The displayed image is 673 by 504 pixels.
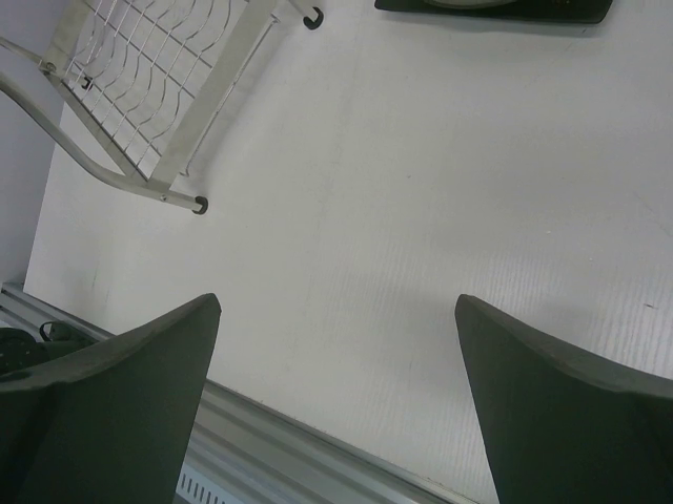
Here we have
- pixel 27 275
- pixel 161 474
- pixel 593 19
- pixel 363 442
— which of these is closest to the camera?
pixel 161 474

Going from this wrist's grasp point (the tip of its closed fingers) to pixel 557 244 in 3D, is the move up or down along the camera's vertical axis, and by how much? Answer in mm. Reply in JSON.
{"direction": "up", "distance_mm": 28}

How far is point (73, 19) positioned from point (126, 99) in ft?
0.626

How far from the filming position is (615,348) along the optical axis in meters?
0.292

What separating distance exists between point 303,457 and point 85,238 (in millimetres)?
492

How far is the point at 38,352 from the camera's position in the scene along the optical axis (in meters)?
0.529

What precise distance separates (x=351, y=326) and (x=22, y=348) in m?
0.430

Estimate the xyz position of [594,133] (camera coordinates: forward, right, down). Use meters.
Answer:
(0.313, 0.198, -0.095)

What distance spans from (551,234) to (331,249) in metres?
0.200

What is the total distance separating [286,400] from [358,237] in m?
0.186

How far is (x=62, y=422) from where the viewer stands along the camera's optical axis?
6.8 cm

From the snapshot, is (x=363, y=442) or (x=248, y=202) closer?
(x=363, y=442)

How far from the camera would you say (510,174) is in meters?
0.341

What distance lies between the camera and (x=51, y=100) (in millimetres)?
743

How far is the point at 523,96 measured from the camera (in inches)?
13.47

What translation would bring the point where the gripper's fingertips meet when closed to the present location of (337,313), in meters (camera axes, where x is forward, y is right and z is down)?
(0.258, 0.001, 0.038)

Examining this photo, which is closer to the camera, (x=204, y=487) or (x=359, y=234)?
(x=359, y=234)

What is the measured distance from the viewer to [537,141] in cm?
33.3

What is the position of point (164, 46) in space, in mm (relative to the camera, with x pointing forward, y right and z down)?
(529, -225, -275)

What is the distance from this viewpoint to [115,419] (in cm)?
8.3

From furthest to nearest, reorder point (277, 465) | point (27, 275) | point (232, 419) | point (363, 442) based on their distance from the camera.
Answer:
point (27, 275), point (232, 419), point (277, 465), point (363, 442)

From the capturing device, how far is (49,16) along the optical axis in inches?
28.36

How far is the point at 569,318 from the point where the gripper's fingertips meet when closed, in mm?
239

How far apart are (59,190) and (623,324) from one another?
32.10 inches

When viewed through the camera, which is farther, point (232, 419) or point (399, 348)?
point (232, 419)

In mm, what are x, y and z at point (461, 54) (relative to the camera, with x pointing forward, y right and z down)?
(373, 113, -186)

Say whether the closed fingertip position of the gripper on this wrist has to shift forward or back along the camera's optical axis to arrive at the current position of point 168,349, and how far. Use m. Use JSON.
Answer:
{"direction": "back", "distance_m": 0.042}
